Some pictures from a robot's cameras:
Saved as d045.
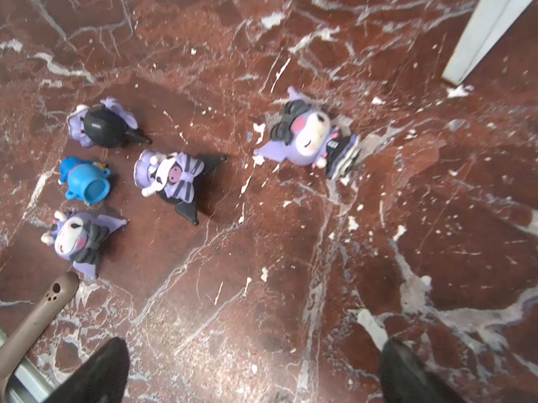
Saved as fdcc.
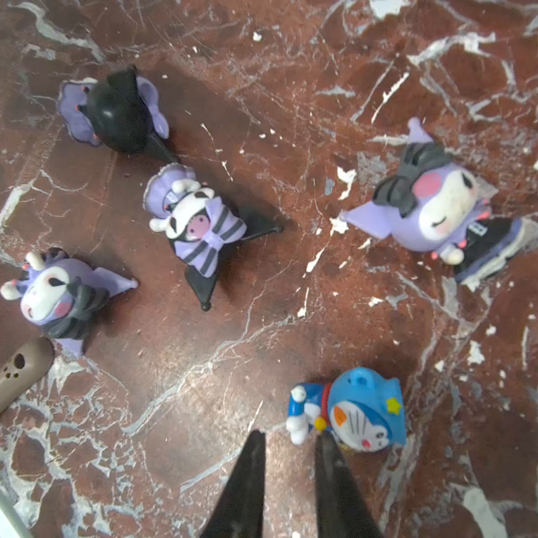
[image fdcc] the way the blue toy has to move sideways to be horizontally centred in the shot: left.
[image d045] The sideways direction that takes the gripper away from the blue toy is right.
